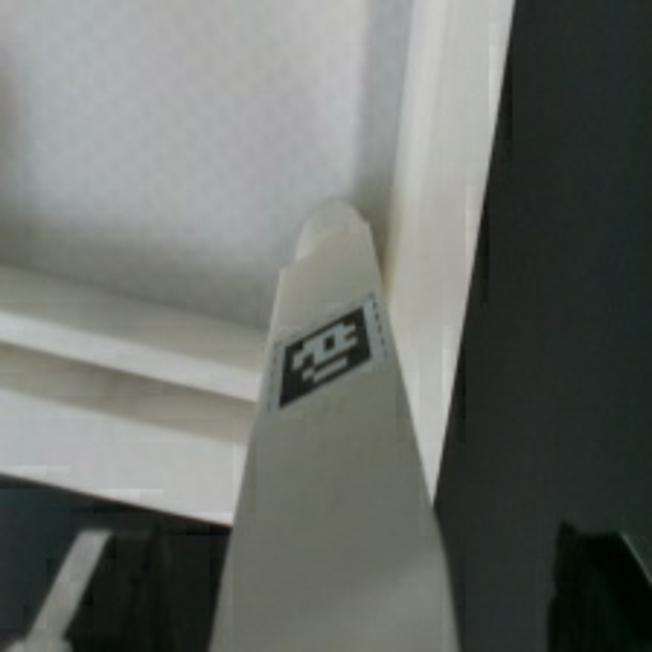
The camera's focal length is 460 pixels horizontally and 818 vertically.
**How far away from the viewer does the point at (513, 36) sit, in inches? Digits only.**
6.8

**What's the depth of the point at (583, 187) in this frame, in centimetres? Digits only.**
18.4

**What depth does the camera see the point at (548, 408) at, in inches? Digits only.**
8.0

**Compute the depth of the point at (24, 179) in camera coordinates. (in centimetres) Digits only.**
17.3

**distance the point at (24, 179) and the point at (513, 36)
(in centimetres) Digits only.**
18.6

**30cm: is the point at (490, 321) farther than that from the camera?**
nope

